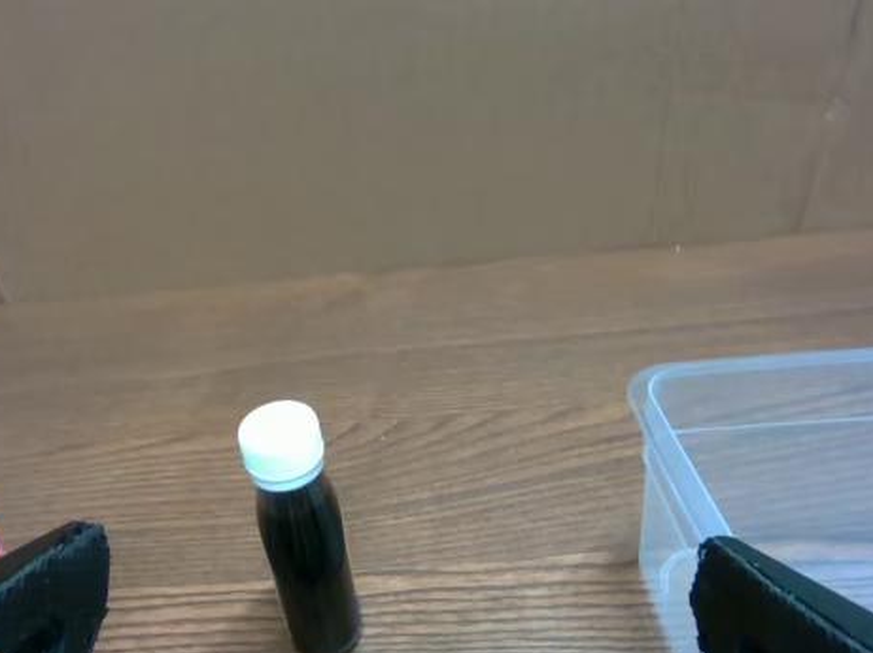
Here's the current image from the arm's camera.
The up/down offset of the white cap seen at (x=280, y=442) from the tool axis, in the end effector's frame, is 5 cm down.
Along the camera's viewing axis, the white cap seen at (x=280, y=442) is 21 cm out.
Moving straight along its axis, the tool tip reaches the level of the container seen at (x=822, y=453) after 15 cm.
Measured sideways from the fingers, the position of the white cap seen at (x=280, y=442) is 4 cm left.
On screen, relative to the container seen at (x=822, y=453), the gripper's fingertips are lower.
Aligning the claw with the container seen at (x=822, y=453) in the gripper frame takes 19 cm right and 9 cm down.
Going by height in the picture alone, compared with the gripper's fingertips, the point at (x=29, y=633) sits lower.
